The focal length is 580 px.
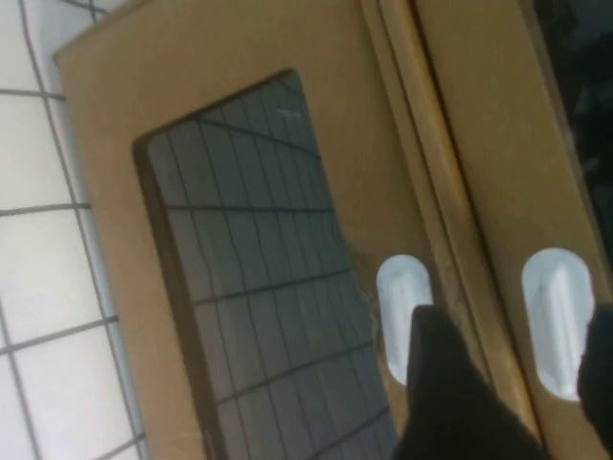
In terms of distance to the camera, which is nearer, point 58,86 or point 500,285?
point 500,285

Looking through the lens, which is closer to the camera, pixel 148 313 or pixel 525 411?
pixel 525 411

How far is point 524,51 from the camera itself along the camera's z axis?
16.0cm

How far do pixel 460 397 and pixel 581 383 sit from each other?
0.058 metres

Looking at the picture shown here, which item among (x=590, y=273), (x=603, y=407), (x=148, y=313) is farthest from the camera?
(x=148, y=313)

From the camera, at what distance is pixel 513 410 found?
161 mm

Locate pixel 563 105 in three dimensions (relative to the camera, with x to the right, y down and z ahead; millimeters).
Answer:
(73, -36, 162)

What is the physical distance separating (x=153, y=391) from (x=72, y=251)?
0.223 feet

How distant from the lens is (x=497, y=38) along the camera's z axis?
0.534 ft

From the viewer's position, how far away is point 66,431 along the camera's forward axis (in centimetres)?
21.7

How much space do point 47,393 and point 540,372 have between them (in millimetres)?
170

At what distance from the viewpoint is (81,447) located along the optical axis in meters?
0.220

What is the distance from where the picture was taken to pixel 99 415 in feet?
0.754

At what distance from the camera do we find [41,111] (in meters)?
0.252

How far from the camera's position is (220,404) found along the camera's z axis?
0.224m

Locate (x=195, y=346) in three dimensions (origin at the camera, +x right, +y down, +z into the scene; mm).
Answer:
(-40, 43, 226)

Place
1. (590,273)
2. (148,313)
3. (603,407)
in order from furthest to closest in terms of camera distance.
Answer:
(148,313), (590,273), (603,407)

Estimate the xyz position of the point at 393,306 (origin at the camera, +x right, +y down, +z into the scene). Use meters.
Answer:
(0.029, 0.021, 0.175)

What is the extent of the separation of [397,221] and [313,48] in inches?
2.50

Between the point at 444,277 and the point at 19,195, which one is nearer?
the point at 444,277

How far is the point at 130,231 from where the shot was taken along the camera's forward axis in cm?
23.2

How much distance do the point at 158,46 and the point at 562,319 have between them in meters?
0.169

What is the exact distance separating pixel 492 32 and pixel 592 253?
67 millimetres
